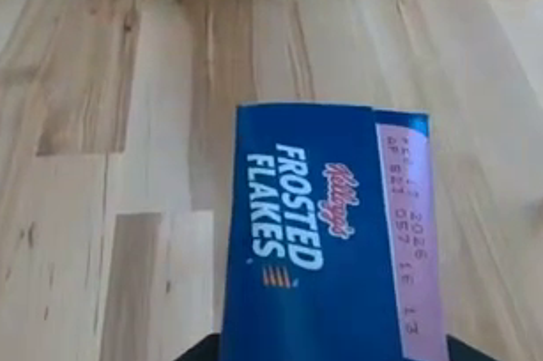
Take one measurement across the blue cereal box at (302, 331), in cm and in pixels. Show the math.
Physical span ≈ 3.4 cm
Edge pixels: (221, 331), (443, 331)
Apparent span = 443 − 221 = 222 px
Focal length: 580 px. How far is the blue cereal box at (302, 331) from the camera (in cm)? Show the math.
Distance from the camera = focal length × physical span ÷ apparent span = 580 × 3.4 ÷ 222 = 8.9 cm
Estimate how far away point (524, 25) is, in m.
0.355
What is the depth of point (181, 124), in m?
0.299
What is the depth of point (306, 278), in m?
0.091
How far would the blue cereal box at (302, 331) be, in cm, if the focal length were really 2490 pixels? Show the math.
Distance from the camera = focal length × physical span ÷ apparent span = 2490 × 3.4 ÷ 222 = 38.1 cm
